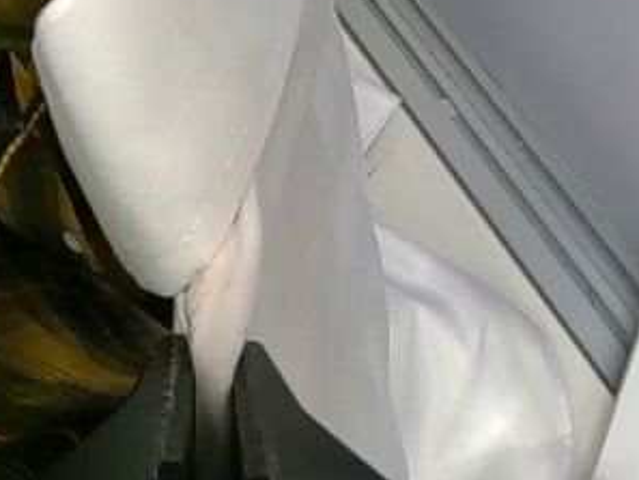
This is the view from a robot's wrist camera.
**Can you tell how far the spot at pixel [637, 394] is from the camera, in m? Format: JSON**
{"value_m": 0.537}

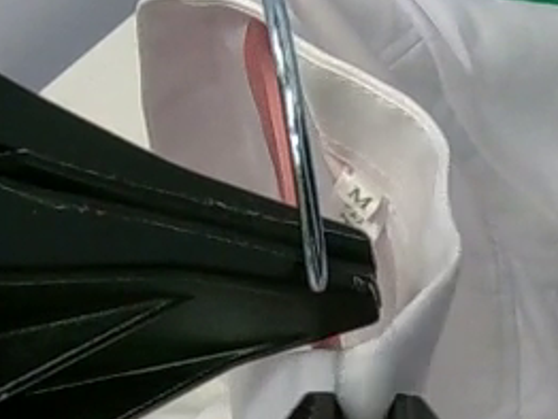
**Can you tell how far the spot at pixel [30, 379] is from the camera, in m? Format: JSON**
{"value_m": 0.138}

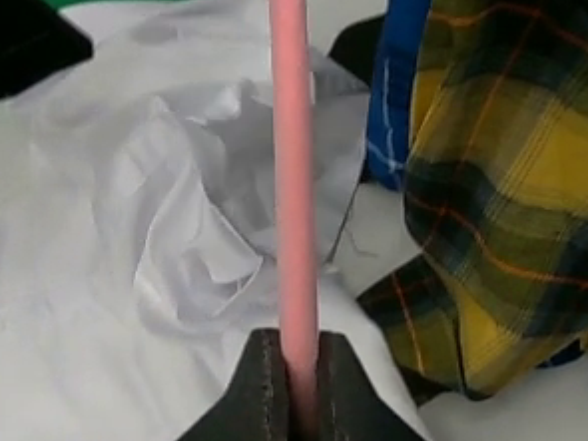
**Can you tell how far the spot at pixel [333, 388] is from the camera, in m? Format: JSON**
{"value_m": 0.113}

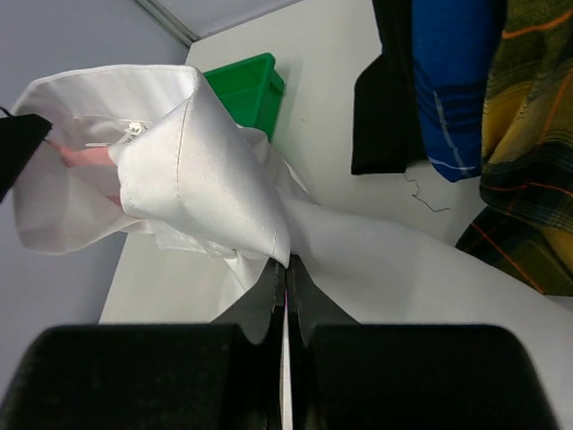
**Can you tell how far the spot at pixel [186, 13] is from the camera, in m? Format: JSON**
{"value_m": 0.824}

